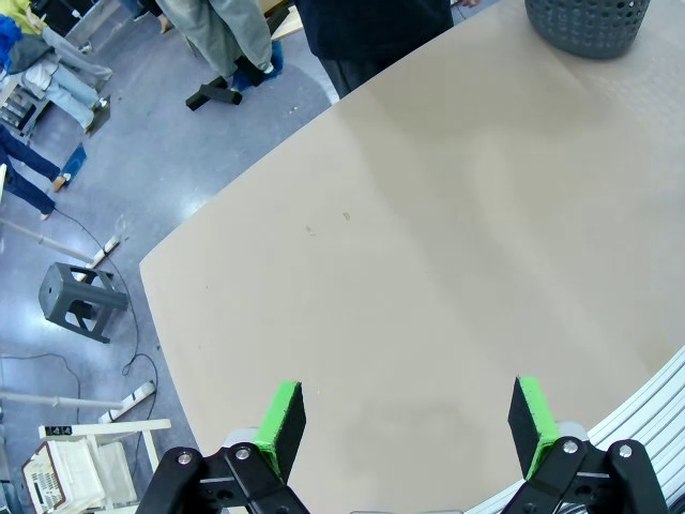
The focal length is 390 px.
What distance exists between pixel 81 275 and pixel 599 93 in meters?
2.304

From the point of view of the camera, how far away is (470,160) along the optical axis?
0.482 metres

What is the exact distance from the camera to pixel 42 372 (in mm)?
2026

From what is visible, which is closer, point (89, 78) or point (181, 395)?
point (181, 395)

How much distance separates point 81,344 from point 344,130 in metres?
2.173

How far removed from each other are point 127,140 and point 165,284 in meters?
2.219

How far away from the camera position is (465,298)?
43.8cm

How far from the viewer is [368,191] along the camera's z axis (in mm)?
524

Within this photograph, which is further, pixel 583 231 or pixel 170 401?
pixel 170 401

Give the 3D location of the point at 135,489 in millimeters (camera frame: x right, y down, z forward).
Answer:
(-973, 1076, 1418)

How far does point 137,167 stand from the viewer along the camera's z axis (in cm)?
213.9

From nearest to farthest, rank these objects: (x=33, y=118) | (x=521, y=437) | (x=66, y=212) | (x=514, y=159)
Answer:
(x=521, y=437), (x=514, y=159), (x=66, y=212), (x=33, y=118)

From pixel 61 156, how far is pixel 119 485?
2.810 metres

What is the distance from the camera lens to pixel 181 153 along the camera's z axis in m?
2.003

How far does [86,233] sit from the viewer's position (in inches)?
85.79

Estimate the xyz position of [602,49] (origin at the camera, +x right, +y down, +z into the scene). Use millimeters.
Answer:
(392, -319, 422)

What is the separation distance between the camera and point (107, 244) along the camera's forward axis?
201.4 centimetres

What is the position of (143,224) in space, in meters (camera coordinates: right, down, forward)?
(-1.098, -0.209, 1.956)

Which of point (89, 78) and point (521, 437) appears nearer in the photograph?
point (521, 437)

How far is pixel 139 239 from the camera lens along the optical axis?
6.349 feet

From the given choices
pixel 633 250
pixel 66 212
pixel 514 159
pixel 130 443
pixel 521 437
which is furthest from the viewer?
pixel 66 212

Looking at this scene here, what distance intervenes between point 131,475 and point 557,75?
208.3 cm

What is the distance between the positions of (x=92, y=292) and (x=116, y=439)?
73.7 centimetres
